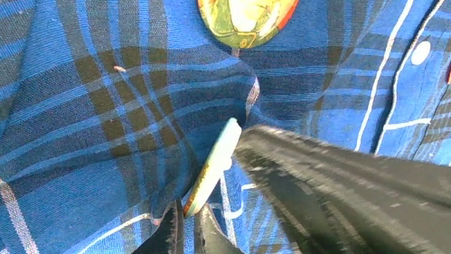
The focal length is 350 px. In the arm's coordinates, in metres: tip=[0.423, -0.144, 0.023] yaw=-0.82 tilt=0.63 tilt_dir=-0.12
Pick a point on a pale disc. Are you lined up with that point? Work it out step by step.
Pale disc: at (215, 164)
Going straight down, the gripper lands at: (178, 196)
Gap right in the picture: about 0.007 m
Gap up in the picture: about 0.024 m
Picture right, in the arm's axes = (cos(yaw), sin(yaw)) = (cos(-0.82), sin(-0.82)) = (0.682, -0.731)
Picture up, in the arm's axes = (-sin(yaw), cos(yaw)) = (0.731, 0.682)
Move = gap right * picture right + gap up * picture up = 0.007 * (0.682, -0.731) + 0.024 * (0.731, 0.682) = (0.022, 0.011) m
New position = tip + move = (0.423, -0.144) + (0.022, 0.011) = (0.445, -0.133) m
Length of the move = sqrt(0.022^2 + 0.011^2) = 0.025 m
Lined up (within 0.02 m)? 0.025 >= 0.02, so no
